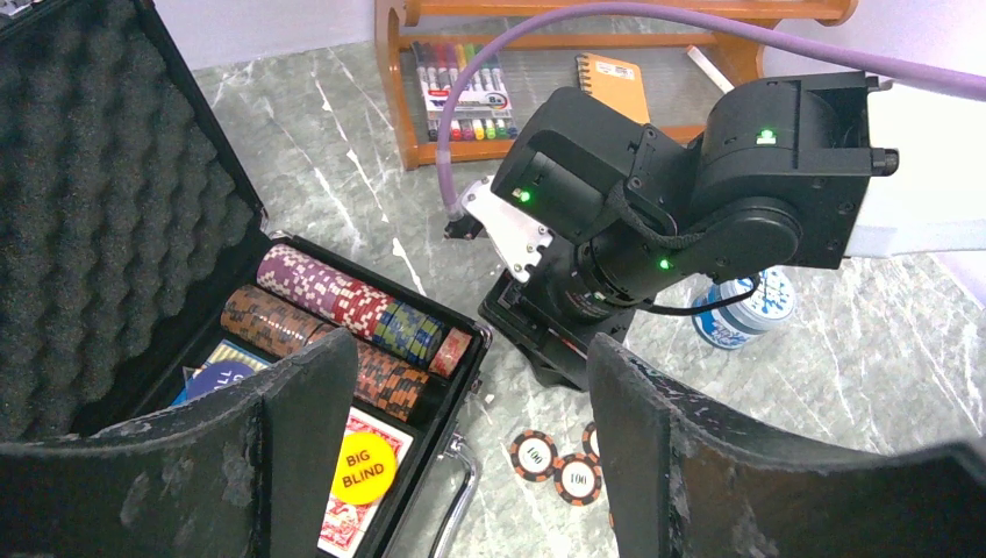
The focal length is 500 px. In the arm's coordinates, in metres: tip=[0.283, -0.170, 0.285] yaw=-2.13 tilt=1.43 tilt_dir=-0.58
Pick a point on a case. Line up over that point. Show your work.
Case: at (135, 241)
Where the gripper would land: (416, 478)
Offset right in the image ≈ -0.198 m
Offset up in the image ≈ 0.123 m
Image right, in the arm's axes = (cos(yaw), sin(yaw)) = (cos(-2.13), sin(-2.13)) = (-0.531, -0.848)
Image up, in the arm's axes = (-sin(yaw), cos(yaw)) = (0.848, -0.531)
Move = offset right × image right + offset up × image up = -0.198 × (-0.531, -0.848) + 0.123 × (0.848, -0.531) = (0.209, 0.103) m
Goal = tip + move = (0.283, -0.170) + (0.209, 0.103) = (0.492, -0.067) m
Distance to move = √(0.209² + 0.103²) = 0.233 m
Lined up before the move (within 0.02 m)? 0.233 ≥ 0.02, so no
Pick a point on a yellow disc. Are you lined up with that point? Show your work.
Yellow disc: at (368, 459)
Where the gripper would land: (416, 478)
Offset right in the image ≈ -0.035 m
Offset up in the image ≈ 0.011 m
Image right, in the arm's axes = (cos(yaw), sin(yaw)) = (cos(-2.13), sin(-2.13)) = (-0.531, -0.848)
Image up, in the arm's axes = (-sin(yaw), cos(yaw)) = (0.848, -0.531)
Move = offset right × image right + offset up × image up = -0.035 × (-0.531, -0.848) + 0.011 × (0.848, -0.531) = (0.028, 0.024) m
Goal = tip + move = (0.283, -0.170) + (0.028, 0.024) = (0.311, -0.146) m
Distance to move = √(0.028² + 0.024²) = 0.037 m
Lined up (within 0.02 m)? 0.037 ≥ 0.02, so no
